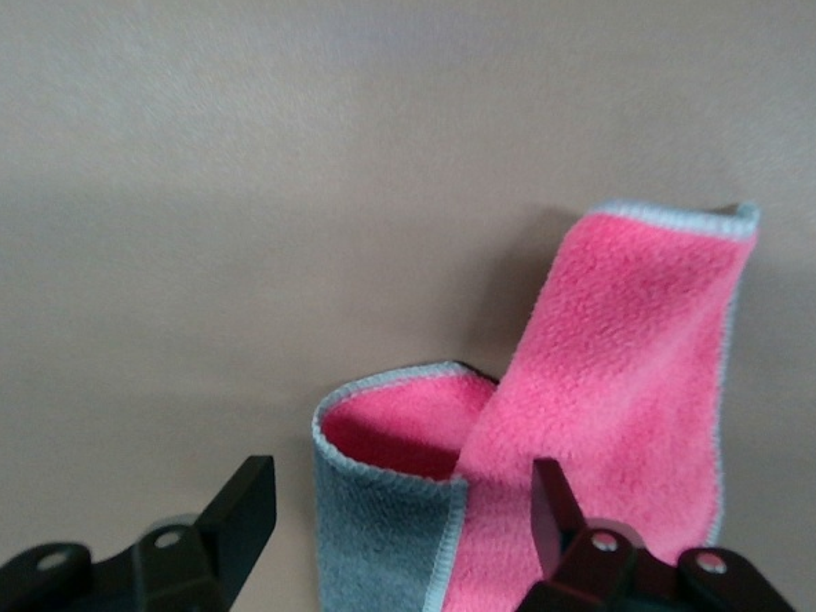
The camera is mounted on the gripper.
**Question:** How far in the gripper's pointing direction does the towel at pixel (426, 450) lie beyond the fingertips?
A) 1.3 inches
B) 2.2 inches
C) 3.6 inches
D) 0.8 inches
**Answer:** D

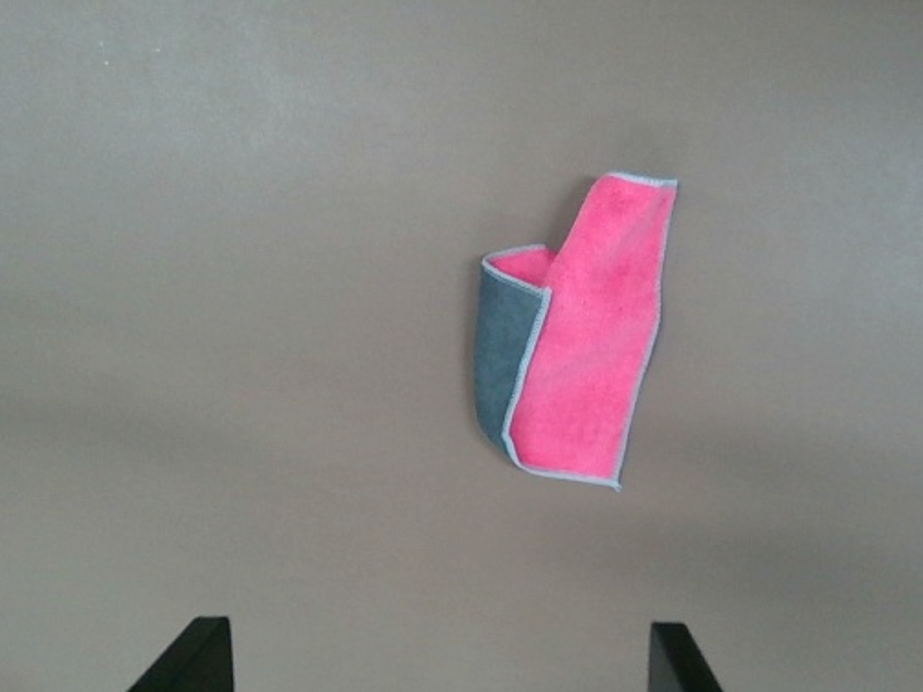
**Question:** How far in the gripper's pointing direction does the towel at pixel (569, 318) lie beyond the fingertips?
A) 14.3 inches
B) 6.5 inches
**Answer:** A

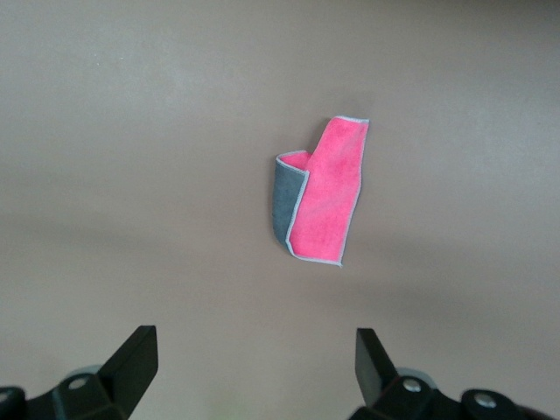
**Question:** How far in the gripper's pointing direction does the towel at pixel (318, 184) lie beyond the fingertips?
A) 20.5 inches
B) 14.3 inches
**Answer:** B

